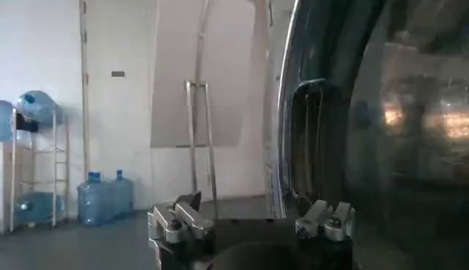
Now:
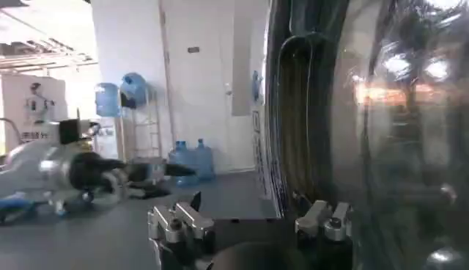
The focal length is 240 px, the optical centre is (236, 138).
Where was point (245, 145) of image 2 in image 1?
[170, 178]
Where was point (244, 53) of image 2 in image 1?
[165, 83]
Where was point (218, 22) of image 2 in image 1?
[148, 50]
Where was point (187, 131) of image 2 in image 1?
[104, 161]
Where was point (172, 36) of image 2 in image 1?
[94, 57]
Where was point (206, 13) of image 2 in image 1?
[135, 39]
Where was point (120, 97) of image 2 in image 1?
[15, 119]
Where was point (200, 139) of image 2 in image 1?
[119, 171]
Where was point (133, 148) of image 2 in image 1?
[29, 180]
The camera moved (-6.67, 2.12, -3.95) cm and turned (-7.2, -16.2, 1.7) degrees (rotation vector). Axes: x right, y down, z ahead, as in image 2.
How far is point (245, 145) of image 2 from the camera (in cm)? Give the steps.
Match in image 1: (170, 178)
Lens distortion: small
With the camera's turn undone = (170, 178) rotated by (7.2, 16.2, -1.7) degrees = (241, 147)
Parallax in x = 241 - 245 = -4 px, too small to triangulate
Depth ≈ 322.1 cm
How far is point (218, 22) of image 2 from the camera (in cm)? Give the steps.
Match in image 1: (148, 50)
Lens distortion: small
With the camera's turn undone = (148, 50) rotated by (7.2, 16.2, -1.7) degrees = (214, 22)
Parallax in x = 214 - 218 = -4 px, too small to triangulate
Depth ≈ 311.2 cm
